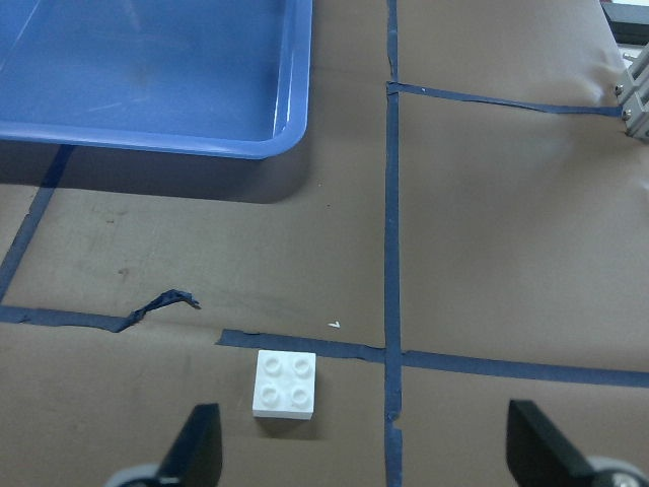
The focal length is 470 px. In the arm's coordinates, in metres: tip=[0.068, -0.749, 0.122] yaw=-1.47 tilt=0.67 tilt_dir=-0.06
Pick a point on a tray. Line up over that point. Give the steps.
Tray: at (188, 76)
Where the gripper would land: (328, 461)
Offset right in the image ≈ -0.113 m
Offset up in the image ≈ 0.292 m
Image right, in the arm's axes = (cos(yaw), sin(yaw)) = (cos(-1.47), sin(-1.47)) = (0.101, -0.995)
Image up, in the arm's axes = (-sin(yaw), cos(yaw)) = (0.995, 0.101)
Move = offset right × image right + offset up × image up = -0.113 × (0.101, -0.995) + 0.292 × (0.995, 0.101) = (0.279, 0.142) m
Goal = tip + move = (0.068, -0.749) + (0.279, 0.142) = (0.347, -0.607) m
Distance to move = √(0.279² + 0.142²) = 0.313 m
Already lined up (within 0.02 m)? 0.313 ≥ 0.02, so no
